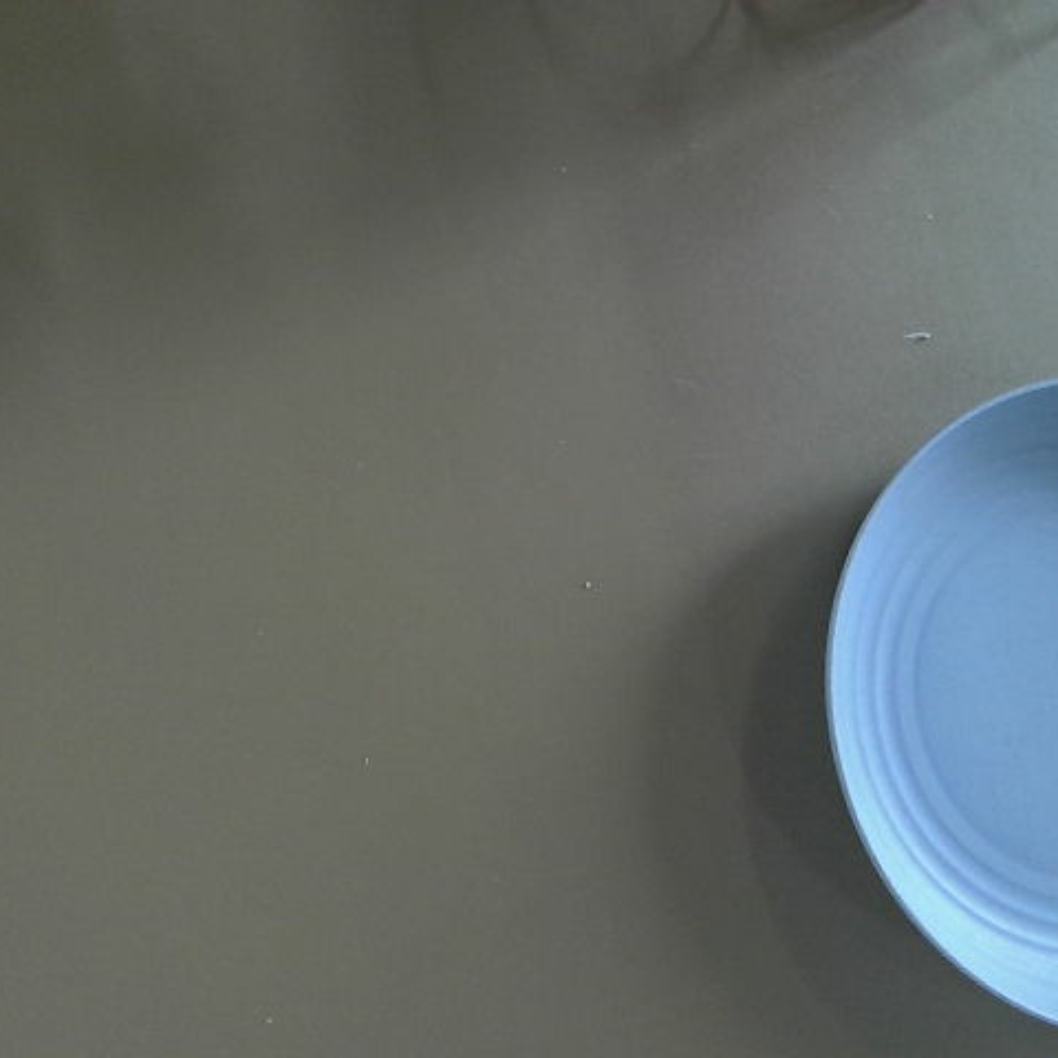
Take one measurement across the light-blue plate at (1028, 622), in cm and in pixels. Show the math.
True size ≈ 20.8 cm
Edges: (1023, 391), (1023, 1008)
Size in pixels = 1008 - 391 = 617 px
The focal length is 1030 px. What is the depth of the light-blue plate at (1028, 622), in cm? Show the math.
Depth = focal length × true size / size in pixels = 1030 × 20.8 / 617 = 34.7 cm
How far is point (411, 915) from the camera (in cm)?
33.2
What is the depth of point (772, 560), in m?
0.369
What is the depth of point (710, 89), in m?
0.392
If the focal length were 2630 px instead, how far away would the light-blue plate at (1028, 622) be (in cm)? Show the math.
Depth = focal length × true size / size in pixels = 2630 × 20.8 / 617 = 88.7 cm
